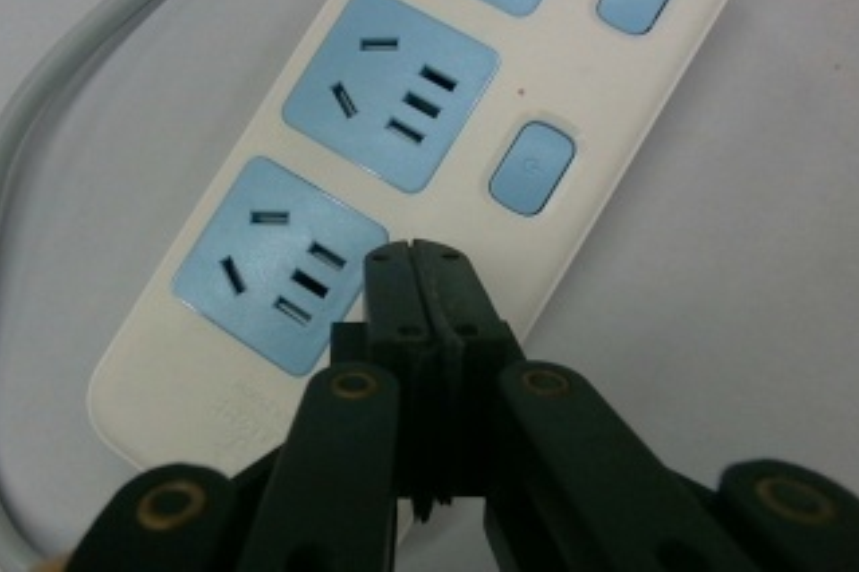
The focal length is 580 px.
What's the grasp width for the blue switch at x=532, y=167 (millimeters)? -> 11 mm
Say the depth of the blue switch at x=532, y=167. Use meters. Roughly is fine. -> 0.11 m
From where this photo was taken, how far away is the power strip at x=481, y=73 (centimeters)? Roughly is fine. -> 12 cm
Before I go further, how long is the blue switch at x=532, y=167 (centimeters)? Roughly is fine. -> 2 cm
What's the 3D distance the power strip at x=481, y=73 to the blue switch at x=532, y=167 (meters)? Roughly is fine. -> 0.02 m
